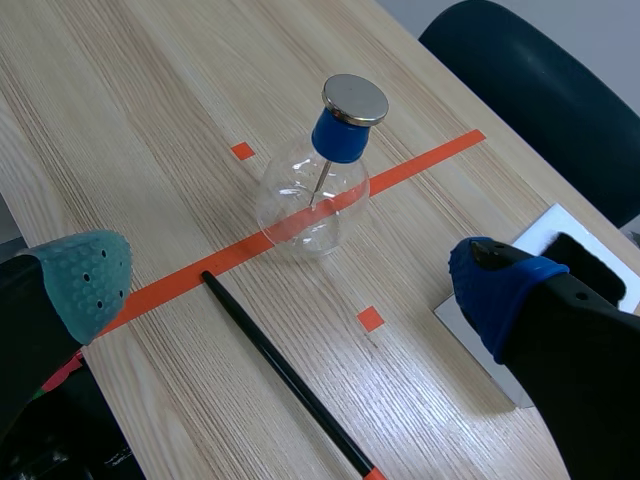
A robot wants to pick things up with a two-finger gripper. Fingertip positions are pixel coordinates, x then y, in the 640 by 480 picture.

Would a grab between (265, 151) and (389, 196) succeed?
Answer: No

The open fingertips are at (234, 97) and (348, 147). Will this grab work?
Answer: No

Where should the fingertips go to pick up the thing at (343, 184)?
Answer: [[283, 113], [396, 158]]

